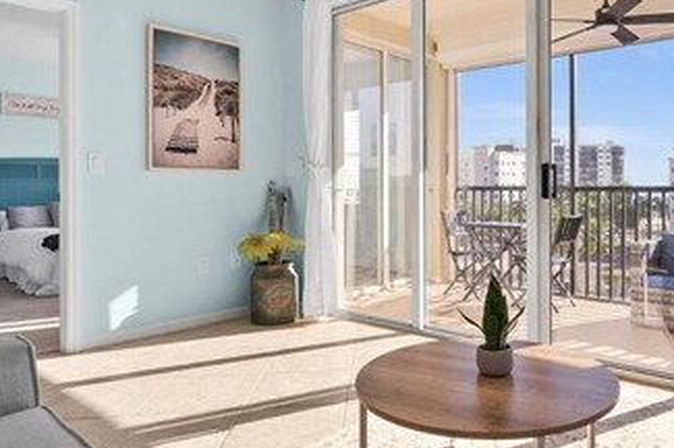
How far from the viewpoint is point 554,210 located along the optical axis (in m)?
3.18

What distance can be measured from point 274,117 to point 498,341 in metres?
3.52

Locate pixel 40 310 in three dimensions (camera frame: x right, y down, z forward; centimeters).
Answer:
(-235, 68, 538)

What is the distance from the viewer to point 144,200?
13.9ft

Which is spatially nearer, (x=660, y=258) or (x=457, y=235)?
(x=660, y=258)

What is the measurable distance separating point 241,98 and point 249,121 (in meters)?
0.19

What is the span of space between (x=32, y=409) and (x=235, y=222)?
10.4 ft

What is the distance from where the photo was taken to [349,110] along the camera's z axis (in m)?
4.57

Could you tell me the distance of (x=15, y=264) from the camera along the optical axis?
6.28 metres

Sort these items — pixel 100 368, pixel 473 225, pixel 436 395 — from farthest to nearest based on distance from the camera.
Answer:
pixel 473 225, pixel 100 368, pixel 436 395

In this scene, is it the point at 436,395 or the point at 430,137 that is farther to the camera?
the point at 430,137

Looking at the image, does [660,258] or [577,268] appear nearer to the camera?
[660,258]

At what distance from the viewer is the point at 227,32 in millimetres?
4551

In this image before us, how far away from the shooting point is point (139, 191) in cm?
421

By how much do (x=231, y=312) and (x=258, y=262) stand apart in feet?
1.39

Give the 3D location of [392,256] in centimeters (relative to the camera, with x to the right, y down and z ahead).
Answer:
(47, 24, 444)

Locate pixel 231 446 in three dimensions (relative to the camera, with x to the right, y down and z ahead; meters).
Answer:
(-0.38, 0.87, 2.42)

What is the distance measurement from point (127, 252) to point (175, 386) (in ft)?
4.32

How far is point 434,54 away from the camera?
4114 millimetres

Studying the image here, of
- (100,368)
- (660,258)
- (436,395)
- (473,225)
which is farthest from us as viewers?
(473,225)

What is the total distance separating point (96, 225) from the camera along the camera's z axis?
404 centimetres

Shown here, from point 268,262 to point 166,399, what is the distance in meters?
1.61

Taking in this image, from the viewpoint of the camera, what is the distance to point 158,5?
4192mm
